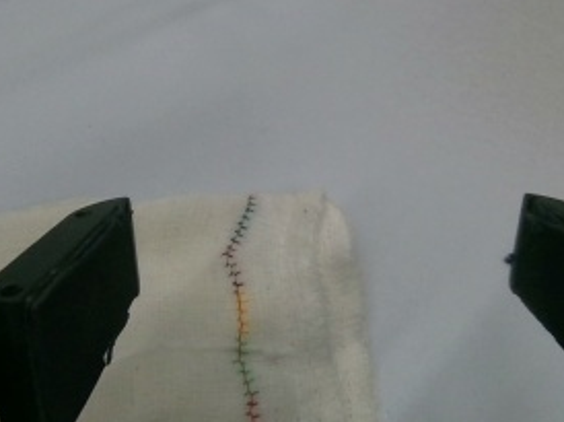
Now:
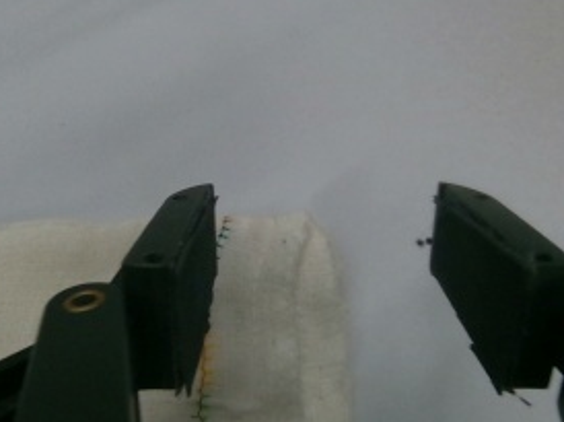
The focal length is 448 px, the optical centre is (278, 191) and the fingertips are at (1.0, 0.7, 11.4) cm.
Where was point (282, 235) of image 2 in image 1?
[303, 206]
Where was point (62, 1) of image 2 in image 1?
[77, 23]
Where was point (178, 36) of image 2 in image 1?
[190, 51]
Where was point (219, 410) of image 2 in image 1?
[257, 356]
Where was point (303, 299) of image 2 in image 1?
[323, 261]
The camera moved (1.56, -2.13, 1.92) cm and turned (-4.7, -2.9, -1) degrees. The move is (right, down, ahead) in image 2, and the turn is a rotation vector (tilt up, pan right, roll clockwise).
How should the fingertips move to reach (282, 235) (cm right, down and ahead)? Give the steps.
In image 1: (303, 206)
Lens distortion: small
Without the rotation = (303, 206) rotated by (4.7, 2.9, 1) degrees = (326, 170)
Disparity in y = 170 - 235 = -65 px
Pixels from centre = 170 - 191 = -21 px
Depth = (focal length * move down - pixels from centre * move ahead) / disparity = (448 * (-2.13) - (-21) * 1.92) / (-65) = (-954.24 - (-40.32)) / (-65) = -913.92 / (-65) = 14.1 cm
Right of the camera = (x - centre x) * depth / focal length = (282 - 278) * 14.1 / 448 = 0.1 cm
Down from the camera = (y - centre y) * depth / focal length = (235 - 191) * 14.1 / 448 = 1.4 cm
From the fingertips = (right, down, depth) - fingertips = (0.1, 1.4, 14.1) - (1.0, 0.7, 11.4) = (-0.9, 0.7, 2.7) cm
Between the fingers? no
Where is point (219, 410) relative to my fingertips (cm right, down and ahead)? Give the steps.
In image 1: (257, 356)
Lens distortion: small
Without the rotation = (257, 356) rotated by (4.7, 2.9, 1) degrees = (277, 315)
Disparity in y = 315 - 410 = -95 px
Pixels from centre = 315 - 191 = 124 px
Depth = (focal length * move down - pixels from centre * move ahead) / disparity = (448 * (-2.13) - 124 * 1.92) / (-95) = (-954.24 - 238.08) / (-95) = -1192.32 / (-95) = 12.6 cm
Right of the camera = (x - centre x) * depth / focal length = (219 - 278) * 12.6 / 448 = -1.7 cm
Down from the camera = (y - centre y) * depth / focal length = (410 - 191) * 12.6 / 448 = 6.2 cm
From the fingertips = (right, down, depth) - fingertips = (-1.7, 6.2, 12.6) - (1.0, 0.7, 11.4) = (-2.7, 5.5, 1.2) cm
Between the fingers? no
